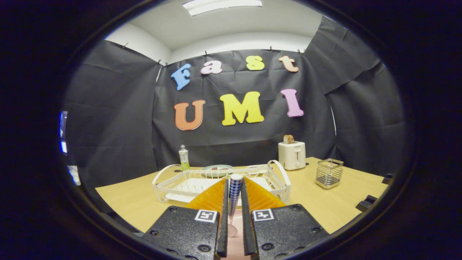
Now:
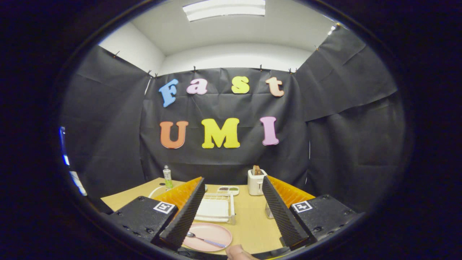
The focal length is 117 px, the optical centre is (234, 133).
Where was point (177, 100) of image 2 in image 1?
[191, 81]
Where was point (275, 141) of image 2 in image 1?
[300, 112]
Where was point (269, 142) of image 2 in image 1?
[294, 113]
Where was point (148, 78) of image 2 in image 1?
[158, 67]
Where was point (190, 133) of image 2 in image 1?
[208, 111]
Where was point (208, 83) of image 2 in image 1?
[222, 64]
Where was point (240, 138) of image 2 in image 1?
[263, 111]
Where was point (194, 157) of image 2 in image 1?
[214, 137]
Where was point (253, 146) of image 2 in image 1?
[278, 118]
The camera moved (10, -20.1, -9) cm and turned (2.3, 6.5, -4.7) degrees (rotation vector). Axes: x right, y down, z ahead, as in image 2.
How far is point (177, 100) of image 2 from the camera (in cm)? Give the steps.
In image 1: (191, 81)
Lens distortion: too large to triangulate
Estimated depth: about 107.1 cm
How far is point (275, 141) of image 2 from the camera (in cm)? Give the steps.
In image 1: (300, 112)
Lens distortion: too large to triangulate
Estimated depth: about 106.2 cm
